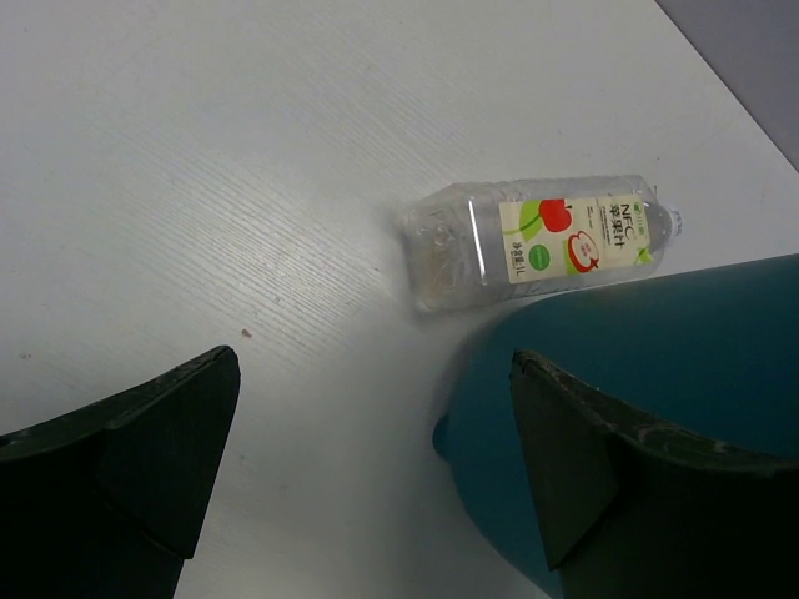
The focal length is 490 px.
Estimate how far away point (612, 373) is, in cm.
23.1
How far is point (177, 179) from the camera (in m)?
0.303
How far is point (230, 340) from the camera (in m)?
0.312
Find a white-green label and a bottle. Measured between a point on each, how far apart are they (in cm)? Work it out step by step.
White-green label: pixel (558, 236), depth ≈ 31.7 cm
Bottle: pixel (487, 243), depth ≈ 30.0 cm
Difference across the image ≈ 5.0 cm
Depth difference = 31.7 - 30.0 = 1.7 cm
Straight-line distance = sqrt(difference across the image^2 + depth difference^2) = sqrt(5.0^2 + 1.7^2) = 5.3 cm
